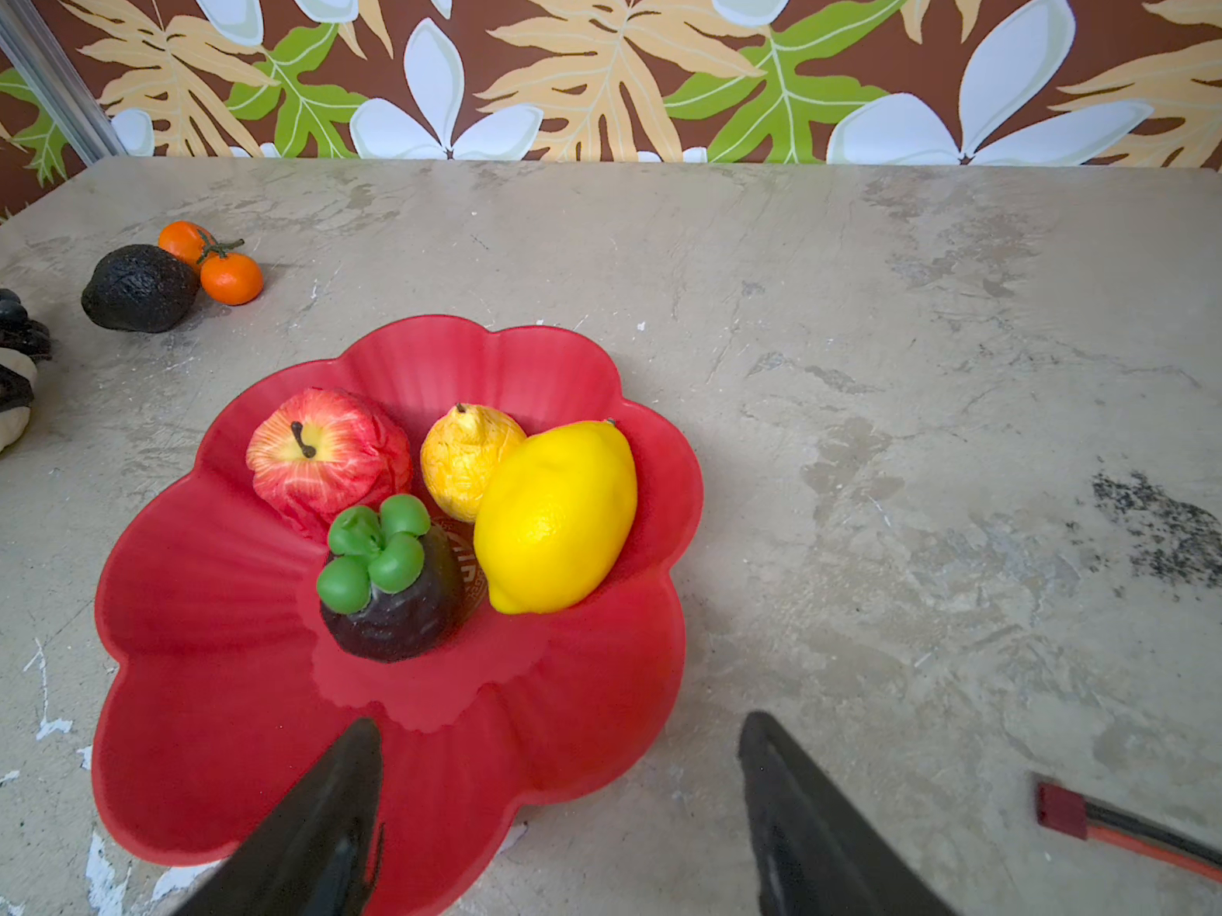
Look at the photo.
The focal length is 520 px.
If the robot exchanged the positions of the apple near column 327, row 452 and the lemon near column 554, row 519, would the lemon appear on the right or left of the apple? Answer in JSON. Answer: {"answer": "left"}
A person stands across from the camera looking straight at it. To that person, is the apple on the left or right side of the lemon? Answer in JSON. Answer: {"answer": "right"}
